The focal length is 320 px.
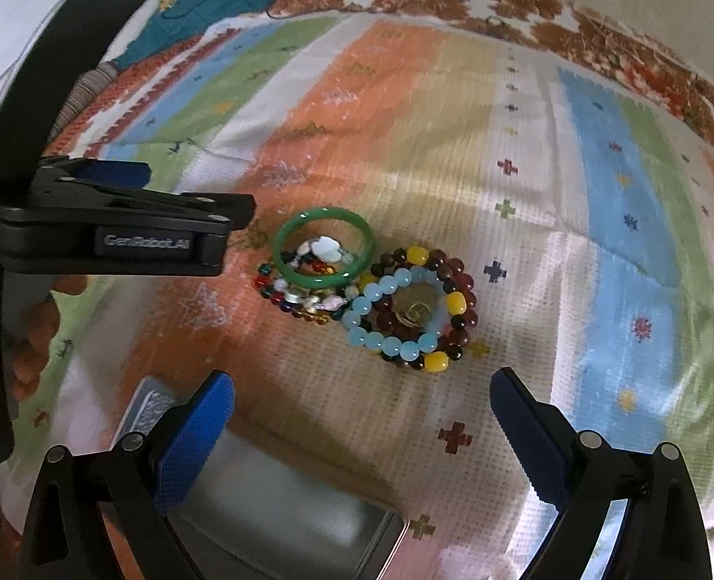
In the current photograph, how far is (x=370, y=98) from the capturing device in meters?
0.311

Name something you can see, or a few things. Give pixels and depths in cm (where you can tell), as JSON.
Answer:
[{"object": "metal tin", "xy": [284, 542], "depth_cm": 14.6}, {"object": "bangle", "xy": [324, 251]}, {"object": "blue bracelet", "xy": [383, 341]}]

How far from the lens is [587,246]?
0.208 meters

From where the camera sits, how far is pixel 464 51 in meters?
0.364

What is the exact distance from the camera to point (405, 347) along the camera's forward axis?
184 mm

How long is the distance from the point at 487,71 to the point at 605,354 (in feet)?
1.226

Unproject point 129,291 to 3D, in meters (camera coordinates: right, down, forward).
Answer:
(-0.193, 0.001, 0.224)

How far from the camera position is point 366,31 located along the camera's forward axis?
39.7 cm

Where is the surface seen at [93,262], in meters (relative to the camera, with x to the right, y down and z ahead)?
(-0.075, -0.008, 0.069)

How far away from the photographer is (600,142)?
0.892 ft

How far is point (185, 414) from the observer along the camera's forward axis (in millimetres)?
80

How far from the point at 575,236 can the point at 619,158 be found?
180 millimetres

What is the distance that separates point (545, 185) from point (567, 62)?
15.44 inches

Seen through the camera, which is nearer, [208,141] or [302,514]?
[302,514]

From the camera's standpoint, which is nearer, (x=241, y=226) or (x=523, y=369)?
(x=241, y=226)

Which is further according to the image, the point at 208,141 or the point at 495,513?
the point at 208,141

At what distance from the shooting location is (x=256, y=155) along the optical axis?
28.2 centimetres

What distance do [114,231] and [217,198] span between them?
6.1cm
